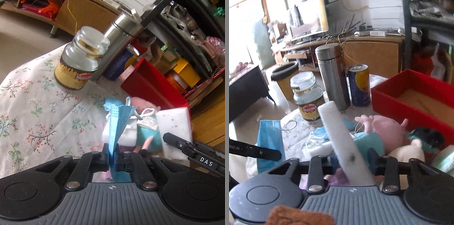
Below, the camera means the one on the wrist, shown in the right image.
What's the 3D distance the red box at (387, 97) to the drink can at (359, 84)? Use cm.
Somewhere around 8.0 cm.
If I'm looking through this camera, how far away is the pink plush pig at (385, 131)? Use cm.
20.2 cm from the camera.
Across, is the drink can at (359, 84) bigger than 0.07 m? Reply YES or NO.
NO
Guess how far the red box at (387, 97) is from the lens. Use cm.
Depth: 27.7 cm.
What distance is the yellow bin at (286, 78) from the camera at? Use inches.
About 34.2 in from the camera.
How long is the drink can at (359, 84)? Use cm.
I make the drink can at (359, 84) about 11.8 cm.
